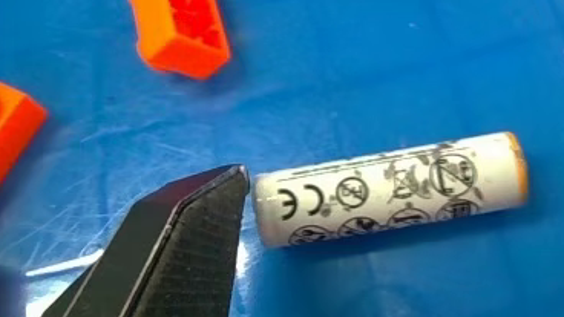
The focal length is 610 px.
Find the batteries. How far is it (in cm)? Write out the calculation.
Pixel: (390, 190)
Edges: (256, 213), (527, 167)
Apparent size = √((527 − 256)² + (213 − 167)²) = 275 px
True size ≈ 4.9 cm
Depth = focal length × true size ÷ apparent size = 610 × 4.9 ÷ 275 = 10.9 cm
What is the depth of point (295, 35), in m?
0.137
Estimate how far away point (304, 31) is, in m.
0.138
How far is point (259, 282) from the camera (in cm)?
11.4
